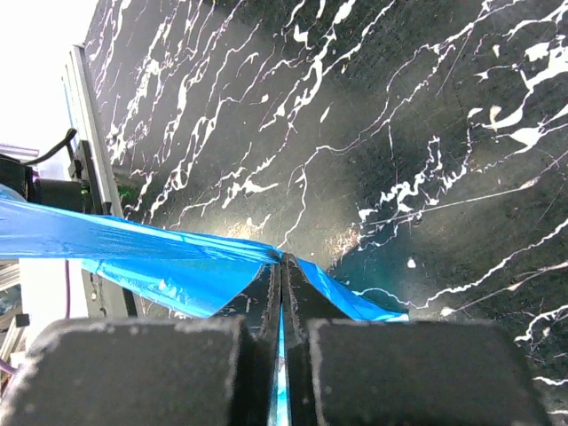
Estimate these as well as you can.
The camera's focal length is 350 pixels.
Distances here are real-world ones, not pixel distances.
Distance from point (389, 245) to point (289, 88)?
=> My estimate is 12.6cm.
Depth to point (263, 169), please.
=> I'd estimate 25.1cm.
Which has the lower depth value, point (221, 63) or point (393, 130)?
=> point (393, 130)
